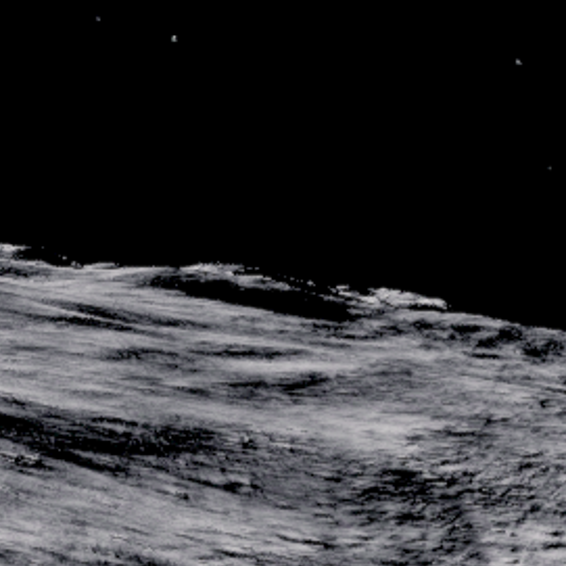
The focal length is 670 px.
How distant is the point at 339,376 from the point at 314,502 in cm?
4651

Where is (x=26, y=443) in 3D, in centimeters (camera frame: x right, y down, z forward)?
(-1082, 691, 2695)

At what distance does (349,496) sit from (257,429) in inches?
488

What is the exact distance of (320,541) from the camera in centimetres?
2614

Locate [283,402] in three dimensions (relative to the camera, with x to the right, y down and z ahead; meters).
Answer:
(-0.03, 11.36, 60.29)

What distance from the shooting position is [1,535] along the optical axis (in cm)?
1589

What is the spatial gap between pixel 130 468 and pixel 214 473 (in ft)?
16.3

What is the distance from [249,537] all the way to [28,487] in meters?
8.25

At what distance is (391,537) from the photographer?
1140 inches

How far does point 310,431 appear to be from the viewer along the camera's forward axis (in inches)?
1908

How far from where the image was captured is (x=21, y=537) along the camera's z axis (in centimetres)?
1633

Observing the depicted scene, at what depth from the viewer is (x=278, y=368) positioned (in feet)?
258

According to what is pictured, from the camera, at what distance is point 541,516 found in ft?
120

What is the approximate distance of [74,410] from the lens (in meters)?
37.1

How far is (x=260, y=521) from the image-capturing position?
2667 centimetres

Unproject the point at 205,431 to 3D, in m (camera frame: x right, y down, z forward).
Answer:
(-4.86, 9.56, 40.74)
